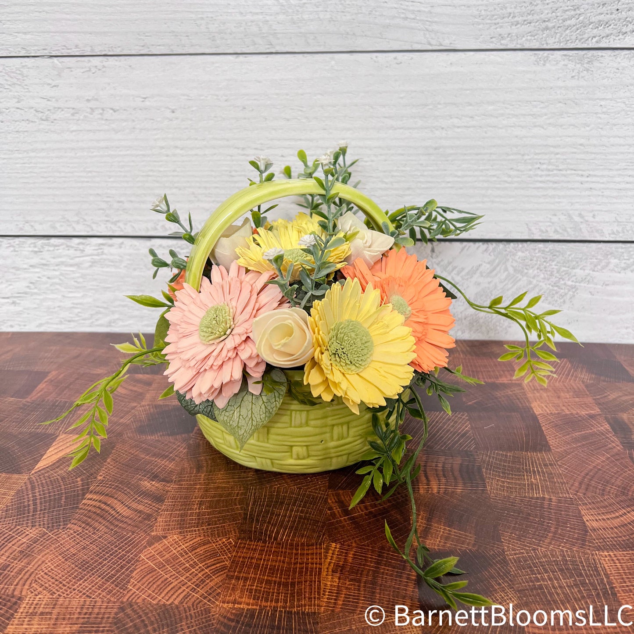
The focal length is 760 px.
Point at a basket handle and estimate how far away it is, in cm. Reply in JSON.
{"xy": [263, 197], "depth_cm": 52.3}
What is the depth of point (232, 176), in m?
0.69
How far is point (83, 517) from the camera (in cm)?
52.1
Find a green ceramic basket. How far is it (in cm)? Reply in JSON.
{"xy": [291, 420], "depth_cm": 51.8}
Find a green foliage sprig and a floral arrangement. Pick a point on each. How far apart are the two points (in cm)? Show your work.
Green foliage sprig: at (405, 476), depth ≈ 50.3 cm
Floral arrangement: at (318, 330), depth ≈ 47.8 cm
Offset across the image ≈ 11.4 cm
Depth offset = 50.3 − 47.8 = 2.5 cm
Total distance = √(offset across the image² + depth offset²) = √(11.4² + 2.5²) = 11.7 cm
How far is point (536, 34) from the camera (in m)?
0.64
